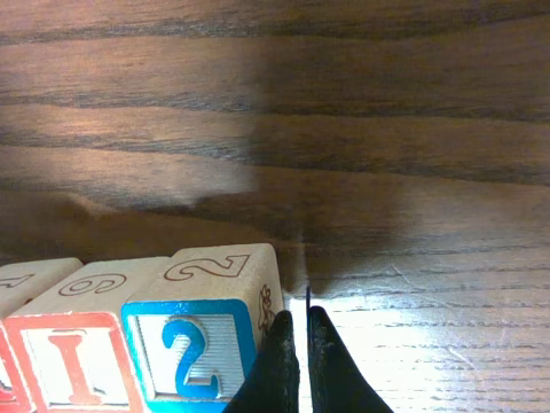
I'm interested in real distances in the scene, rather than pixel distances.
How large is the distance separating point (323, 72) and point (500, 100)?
0.042 metres

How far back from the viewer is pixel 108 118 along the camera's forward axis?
10.3cm

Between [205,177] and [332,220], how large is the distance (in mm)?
36

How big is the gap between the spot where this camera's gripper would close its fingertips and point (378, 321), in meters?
0.028

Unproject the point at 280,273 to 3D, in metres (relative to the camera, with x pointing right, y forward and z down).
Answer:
(0.002, 0.106, 0.019)

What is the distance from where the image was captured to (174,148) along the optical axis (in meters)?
0.101

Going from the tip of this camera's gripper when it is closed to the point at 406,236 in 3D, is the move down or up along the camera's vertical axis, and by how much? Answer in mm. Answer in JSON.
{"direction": "up", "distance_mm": 26}

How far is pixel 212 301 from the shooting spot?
78mm

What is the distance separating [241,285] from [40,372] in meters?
0.055

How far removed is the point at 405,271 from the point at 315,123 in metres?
0.046

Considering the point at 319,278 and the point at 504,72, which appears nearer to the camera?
the point at 504,72

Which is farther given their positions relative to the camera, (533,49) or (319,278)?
(319,278)

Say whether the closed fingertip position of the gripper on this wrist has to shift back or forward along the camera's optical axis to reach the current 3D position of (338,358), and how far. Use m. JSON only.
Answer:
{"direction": "back", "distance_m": 0.027}

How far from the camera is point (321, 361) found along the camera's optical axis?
6.8 cm

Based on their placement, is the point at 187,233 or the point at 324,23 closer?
the point at 324,23

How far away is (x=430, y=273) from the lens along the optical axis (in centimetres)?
9.8

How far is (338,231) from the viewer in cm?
10.0

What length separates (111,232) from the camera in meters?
0.112

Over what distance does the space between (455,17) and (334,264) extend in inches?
2.62

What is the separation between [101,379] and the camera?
8.8cm

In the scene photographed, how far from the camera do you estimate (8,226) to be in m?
0.118

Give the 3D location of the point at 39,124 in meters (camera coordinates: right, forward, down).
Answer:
(-0.066, 0.107, -0.023)

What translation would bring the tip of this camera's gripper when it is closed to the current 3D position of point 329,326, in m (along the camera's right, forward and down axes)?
(0.008, -0.015, -0.009)

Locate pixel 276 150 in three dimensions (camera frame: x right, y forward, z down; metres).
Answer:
(0.001, 0.097, -0.014)

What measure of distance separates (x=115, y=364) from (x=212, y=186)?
0.049 m
